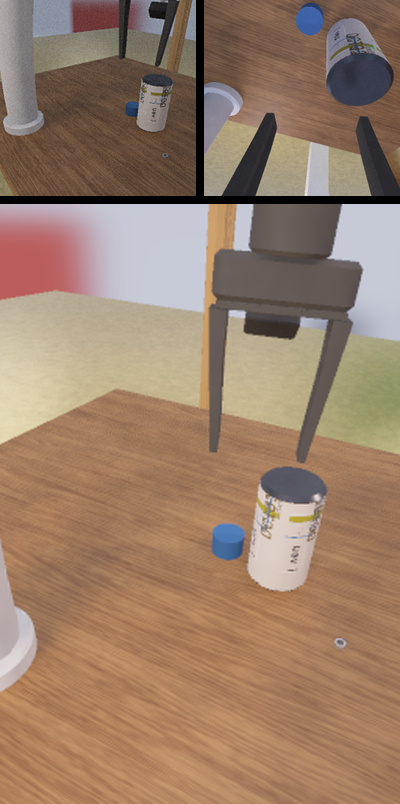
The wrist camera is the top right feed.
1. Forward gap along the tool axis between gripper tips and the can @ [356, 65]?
About 3.3 cm.
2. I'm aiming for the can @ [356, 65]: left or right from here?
Right.
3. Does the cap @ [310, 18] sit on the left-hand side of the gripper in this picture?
Yes.
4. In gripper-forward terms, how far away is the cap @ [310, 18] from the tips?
About 13.0 cm.
